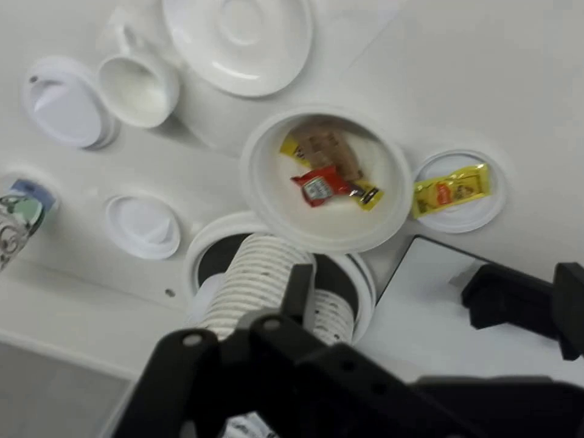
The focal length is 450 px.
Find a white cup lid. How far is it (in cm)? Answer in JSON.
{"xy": [69, 112], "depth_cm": 42.9}
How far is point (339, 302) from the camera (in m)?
0.489
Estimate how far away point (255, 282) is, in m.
0.413
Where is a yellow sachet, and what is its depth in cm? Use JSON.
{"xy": [454, 190], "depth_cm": 42.9}
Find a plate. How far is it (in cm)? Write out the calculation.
Location: (244, 55)
Edges: (176, 48), (311, 48)
Span in pixels = 311 - 176 = 135 px
Physical span ≈ 11.3 cm
Distance from the camera = focal length · physical span / span in pixels = 450 · 11.3 / 135 = 37.7 cm
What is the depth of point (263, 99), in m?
0.406
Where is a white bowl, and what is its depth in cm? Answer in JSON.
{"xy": [334, 229], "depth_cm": 44.5}
